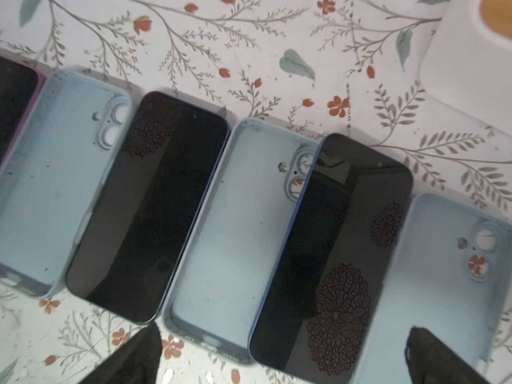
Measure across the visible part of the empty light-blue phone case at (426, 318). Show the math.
Actual size ≈ 7.9 cm
Edge pixels: (378, 302), (492, 342)
Apparent size = √((492 − 378)² + (342 − 302)²) = 121 px
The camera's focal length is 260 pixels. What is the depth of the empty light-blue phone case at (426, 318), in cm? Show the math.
Distance = focal length × actual size / apparent size = 260 × 7.9 / 121 = 17.0 cm
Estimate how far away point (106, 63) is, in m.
0.21
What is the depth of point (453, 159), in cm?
19.2
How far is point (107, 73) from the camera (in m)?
0.21
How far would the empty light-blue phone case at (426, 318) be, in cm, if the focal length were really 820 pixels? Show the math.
Distance = focal length × actual size / apparent size = 820 × 7.9 / 121 = 53.5 cm
